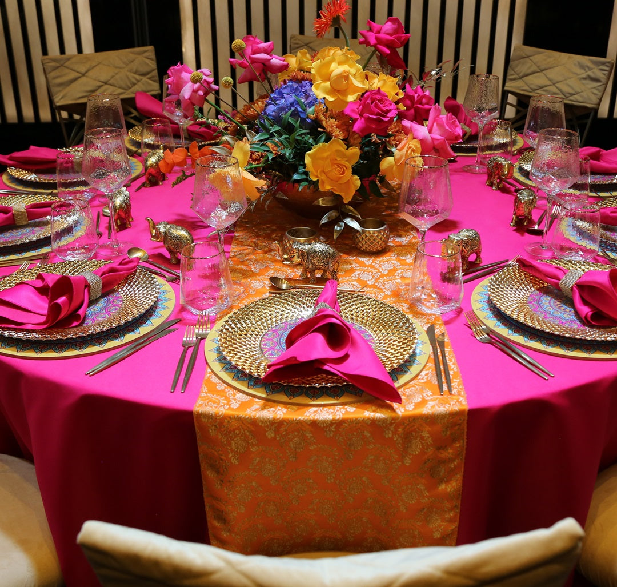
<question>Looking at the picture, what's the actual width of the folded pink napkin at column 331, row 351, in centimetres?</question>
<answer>13.2 centimetres</answer>
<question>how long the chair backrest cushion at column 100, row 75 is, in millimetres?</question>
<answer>381 millimetres</answer>
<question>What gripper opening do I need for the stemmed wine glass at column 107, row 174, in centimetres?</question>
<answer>8.7 centimetres</answer>
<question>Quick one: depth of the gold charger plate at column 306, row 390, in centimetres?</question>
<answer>155.0 centimetres</answer>
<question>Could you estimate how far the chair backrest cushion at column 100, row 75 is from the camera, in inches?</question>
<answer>144.6 inches</answer>
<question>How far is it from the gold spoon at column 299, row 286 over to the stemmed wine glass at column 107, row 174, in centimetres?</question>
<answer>45.4 centimetres</answer>
